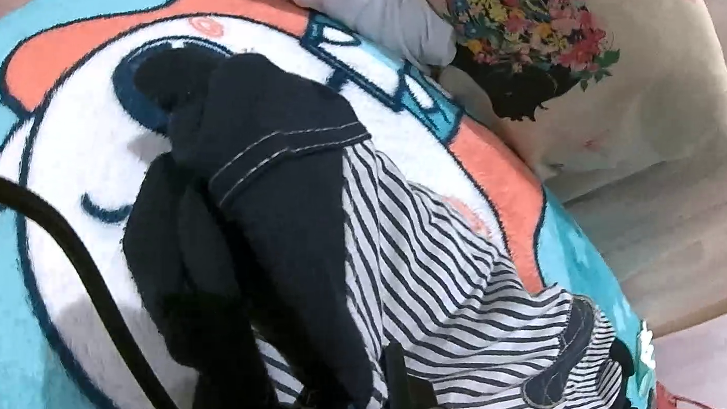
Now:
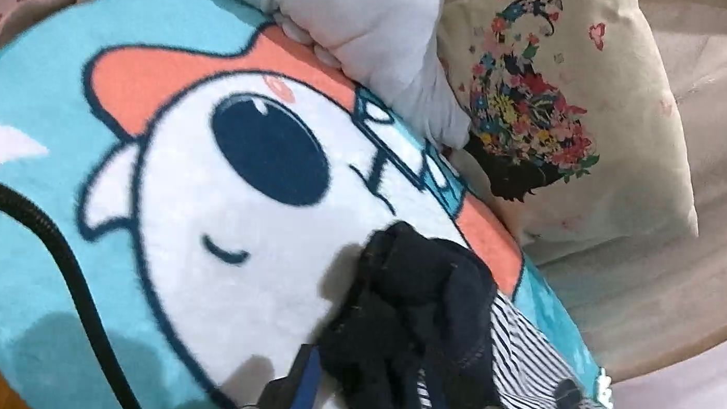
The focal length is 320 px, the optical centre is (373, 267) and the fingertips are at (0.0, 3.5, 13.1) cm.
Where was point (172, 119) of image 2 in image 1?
[71, 82]
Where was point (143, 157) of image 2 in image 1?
[38, 128]
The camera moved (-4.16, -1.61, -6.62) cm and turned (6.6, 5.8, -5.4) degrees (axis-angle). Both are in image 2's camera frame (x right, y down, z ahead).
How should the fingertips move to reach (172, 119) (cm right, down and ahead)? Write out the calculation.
Same point in image 1: (71, 82)
Lens distortion: too large to triangulate
Depth ≈ 15.4 cm
Right of the camera ≈ -12.6 cm
Down from the camera ≈ -9.3 cm
Offset = (right, down, depth) - fingertips = (-12.6, -9.3, 15.4) - (0.0, 3.5, 13.1) = (-12.6, -12.8, 2.3) cm
Between the fingers? no
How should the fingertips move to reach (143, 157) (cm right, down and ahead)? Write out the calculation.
Same point in image 1: (38, 128)
Lens distortion: too large to triangulate
Depth ≈ 13.6 cm
Right of the camera ≈ -12.8 cm
Down from the camera ≈ -6.1 cm
Offset = (right, down, depth) - fingertips = (-12.8, -6.1, 13.6) - (0.0, 3.5, 13.1) = (-12.8, -9.6, 0.5) cm
Between the fingers? no
